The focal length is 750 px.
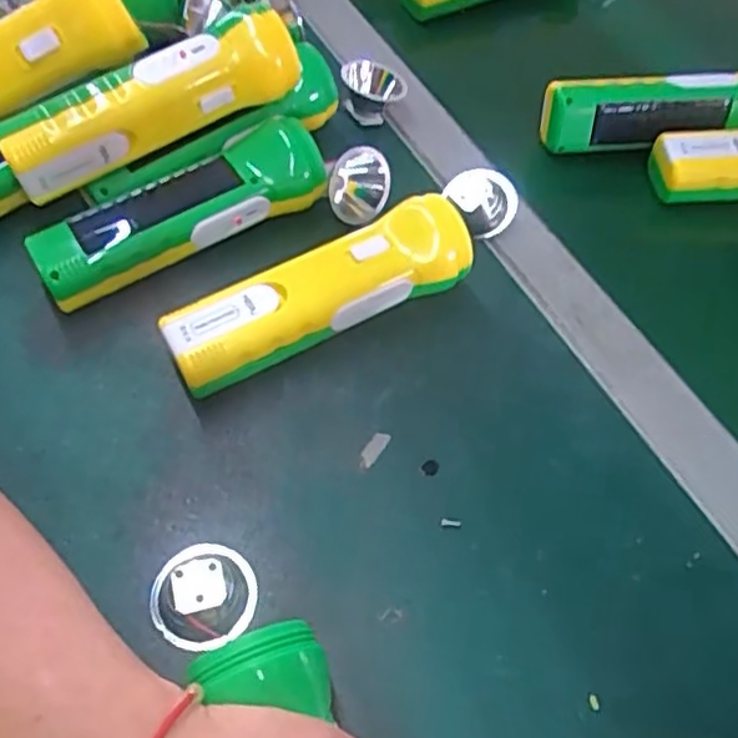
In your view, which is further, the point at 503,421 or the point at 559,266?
the point at 559,266

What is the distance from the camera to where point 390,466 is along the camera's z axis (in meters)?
0.368

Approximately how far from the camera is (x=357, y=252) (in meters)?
0.385

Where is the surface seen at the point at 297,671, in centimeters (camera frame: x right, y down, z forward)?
(-2.7, 11.2, 27.9)

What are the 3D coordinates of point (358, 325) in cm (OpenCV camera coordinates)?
(-0.6, -2.3, 40.0)

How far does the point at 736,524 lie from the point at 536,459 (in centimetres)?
9.8

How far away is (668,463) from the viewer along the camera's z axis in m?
0.377

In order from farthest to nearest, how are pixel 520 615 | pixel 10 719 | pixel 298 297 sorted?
pixel 298 297, pixel 520 615, pixel 10 719

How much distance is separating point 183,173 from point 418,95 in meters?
0.192

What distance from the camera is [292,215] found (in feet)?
1.446

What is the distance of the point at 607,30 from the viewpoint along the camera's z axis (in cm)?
68.6

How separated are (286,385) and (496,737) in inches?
7.43

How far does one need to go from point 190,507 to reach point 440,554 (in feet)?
0.388

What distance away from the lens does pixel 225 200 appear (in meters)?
0.407

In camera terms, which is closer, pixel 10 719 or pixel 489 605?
pixel 10 719

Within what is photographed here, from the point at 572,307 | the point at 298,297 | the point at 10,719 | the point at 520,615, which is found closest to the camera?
the point at 10,719

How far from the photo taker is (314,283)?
37.7 centimetres

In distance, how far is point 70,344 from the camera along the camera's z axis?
0.397 m

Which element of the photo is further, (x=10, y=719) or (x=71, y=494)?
(x=71, y=494)

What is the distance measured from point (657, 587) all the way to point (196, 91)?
0.339m

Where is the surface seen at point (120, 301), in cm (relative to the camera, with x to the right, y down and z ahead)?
(-13.5, -3.7, 40.8)

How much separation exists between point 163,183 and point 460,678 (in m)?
0.295

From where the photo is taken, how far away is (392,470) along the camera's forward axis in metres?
0.366
